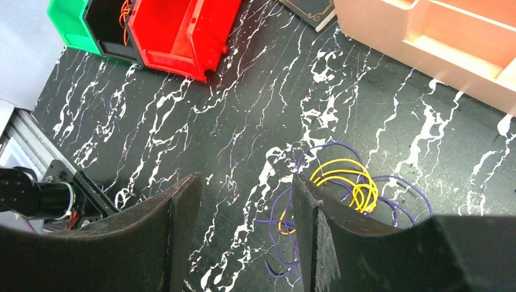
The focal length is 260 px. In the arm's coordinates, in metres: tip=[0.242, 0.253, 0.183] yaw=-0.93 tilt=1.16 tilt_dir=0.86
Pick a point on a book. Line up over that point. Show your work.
Book: at (319, 18)
Going straight down, the gripper lands at: (315, 195)
Error right in the image ~ 0.021 m
Error up in the image ~ 0.212 m
Image right, in the arm's axes = (cos(yaw), sin(yaw)) = (cos(-0.93), sin(-0.93)) = (0.598, -0.802)
Image up, in the arm's axes = (-sin(yaw), cos(yaw)) = (0.802, 0.598)
Move = error right * image right + error up * image up = 0.021 * (0.598, -0.802) + 0.212 * (0.802, 0.598) = (0.183, 0.110) m
Target = tip + move = (0.242, 0.253) + (0.183, 0.110) = (0.425, 0.363) m
Length of the move = sqrt(0.183**2 + 0.110**2) = 0.214 m
Already lined up (within 0.02 m)? 0.214 >= 0.02, so no
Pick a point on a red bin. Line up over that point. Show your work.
Red bin: at (179, 28)
Going straight down, the gripper lands at: (315, 195)
Error right in the image ~ -0.202 m
Error up in the image ~ 0.273 m
Image right, in the arm's axes = (cos(yaw), sin(yaw)) = (cos(-0.93), sin(-0.93)) = (0.598, -0.802)
Image up, in the arm's axes = (-sin(yaw), cos(yaw)) = (0.802, 0.598)
Move = error right * image right + error up * image up = -0.202 * (0.598, -0.802) + 0.273 * (0.802, 0.598) = (0.098, 0.325) m
Target = tip + move = (0.242, 0.253) + (0.098, 0.325) = (0.340, 0.578) m
Length of the move = sqrt(0.098**2 + 0.325**2) = 0.339 m
Already lined up (within 0.02 m)? 0.339 >= 0.02, so no
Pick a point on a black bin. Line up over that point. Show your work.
Black bin: at (101, 15)
Going straight down, the gripper lands at: (315, 195)
Error right in the image ~ -0.322 m
Error up in the image ~ 0.301 m
Image right, in the arm's axes = (cos(yaw), sin(yaw)) = (cos(-0.93), sin(-0.93)) = (0.598, -0.802)
Image up, in the arm's axes = (-sin(yaw), cos(yaw)) = (0.802, 0.598)
Move = error right * image right + error up * image up = -0.322 * (0.598, -0.802) + 0.301 * (0.802, 0.598) = (0.049, 0.438) m
Target = tip + move = (0.242, 0.253) + (0.049, 0.438) = (0.291, 0.691) m
Length of the move = sqrt(0.049**2 + 0.438**2) = 0.441 m
Already lined up (within 0.02 m)? 0.441 >= 0.02, so no
